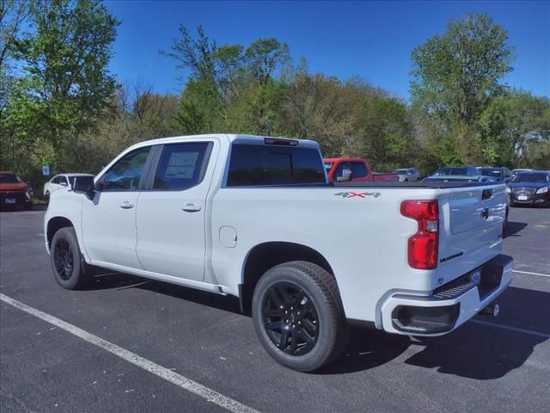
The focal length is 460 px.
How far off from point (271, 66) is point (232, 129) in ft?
26.6

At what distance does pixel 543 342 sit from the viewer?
4.23 meters

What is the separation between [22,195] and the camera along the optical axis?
19.6 m

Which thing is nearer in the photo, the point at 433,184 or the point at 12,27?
the point at 433,184

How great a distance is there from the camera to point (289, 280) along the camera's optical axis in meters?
3.63

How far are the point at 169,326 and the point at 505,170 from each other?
101 ft

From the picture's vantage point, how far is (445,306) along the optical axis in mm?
3037

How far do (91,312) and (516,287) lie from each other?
5.36 metres

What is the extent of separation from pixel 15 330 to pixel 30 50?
24.3 m

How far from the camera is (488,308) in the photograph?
12.5ft

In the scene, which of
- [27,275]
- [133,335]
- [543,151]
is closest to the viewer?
[133,335]

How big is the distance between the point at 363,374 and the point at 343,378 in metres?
0.18

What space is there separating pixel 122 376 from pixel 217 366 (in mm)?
751

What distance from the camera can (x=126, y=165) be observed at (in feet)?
17.3

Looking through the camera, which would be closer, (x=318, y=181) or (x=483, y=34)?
(x=318, y=181)

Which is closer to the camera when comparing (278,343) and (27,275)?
(278,343)

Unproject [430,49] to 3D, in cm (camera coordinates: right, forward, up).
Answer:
(1607, 4775, 1625)

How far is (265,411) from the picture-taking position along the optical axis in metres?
3.11

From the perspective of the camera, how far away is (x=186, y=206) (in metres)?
4.38

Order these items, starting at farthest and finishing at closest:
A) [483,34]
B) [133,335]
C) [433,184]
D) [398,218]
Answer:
[483,34] > [133,335] > [433,184] > [398,218]

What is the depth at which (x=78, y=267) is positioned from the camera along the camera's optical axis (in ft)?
19.4

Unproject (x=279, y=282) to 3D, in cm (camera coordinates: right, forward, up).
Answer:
(4, 371, -61)

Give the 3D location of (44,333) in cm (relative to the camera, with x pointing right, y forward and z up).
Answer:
(-231, 461, -127)
